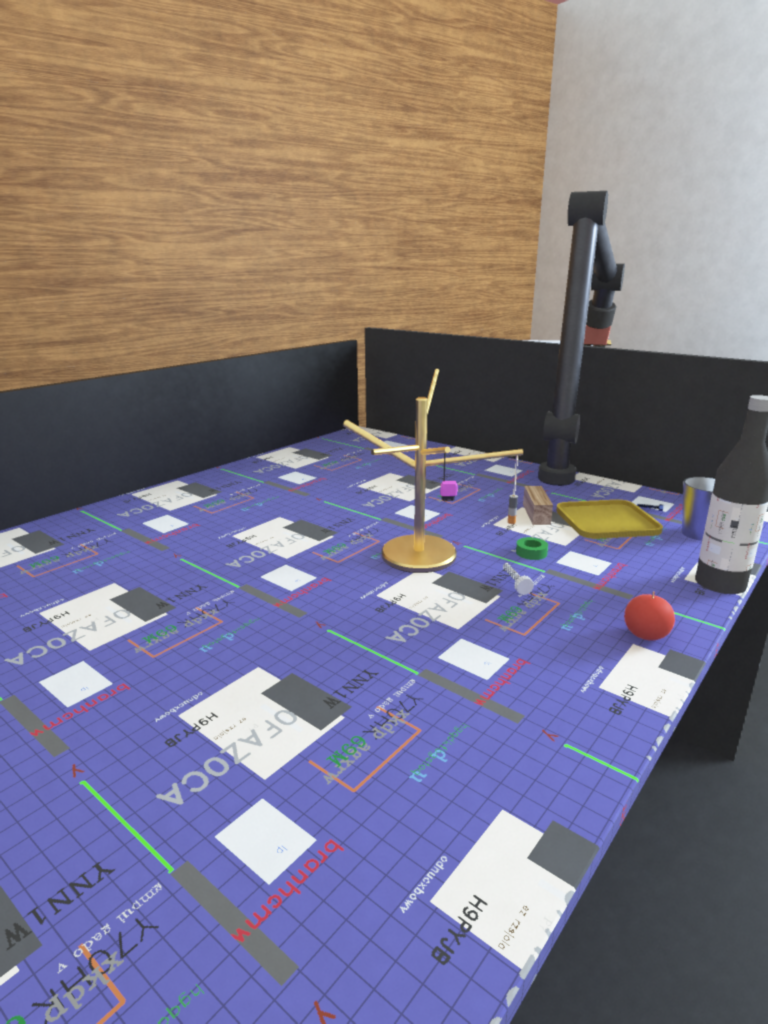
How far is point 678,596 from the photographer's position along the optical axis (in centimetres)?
97.7

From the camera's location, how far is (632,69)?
10.960 ft

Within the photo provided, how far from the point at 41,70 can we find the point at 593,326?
2.321m

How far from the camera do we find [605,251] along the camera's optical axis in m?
1.416

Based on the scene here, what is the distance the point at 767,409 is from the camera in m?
0.895

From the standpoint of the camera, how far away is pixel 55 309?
104.34 inches

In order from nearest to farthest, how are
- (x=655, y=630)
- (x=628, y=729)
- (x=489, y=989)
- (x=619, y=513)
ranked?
(x=489, y=989) → (x=628, y=729) → (x=655, y=630) → (x=619, y=513)

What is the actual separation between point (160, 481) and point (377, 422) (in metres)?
0.755

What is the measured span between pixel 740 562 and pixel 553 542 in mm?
307

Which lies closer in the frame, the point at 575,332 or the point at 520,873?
the point at 520,873

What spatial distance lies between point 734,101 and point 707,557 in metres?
3.060

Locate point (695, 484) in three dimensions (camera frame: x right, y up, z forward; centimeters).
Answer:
(59.1, 5.2, 119.4)

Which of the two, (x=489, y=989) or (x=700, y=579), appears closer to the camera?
(x=489, y=989)

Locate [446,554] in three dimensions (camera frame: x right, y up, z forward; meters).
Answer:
(0.108, -0.073, 1.085)

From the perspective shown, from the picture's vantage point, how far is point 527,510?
1.288m

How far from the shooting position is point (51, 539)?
1181 mm

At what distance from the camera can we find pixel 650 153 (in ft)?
11.024
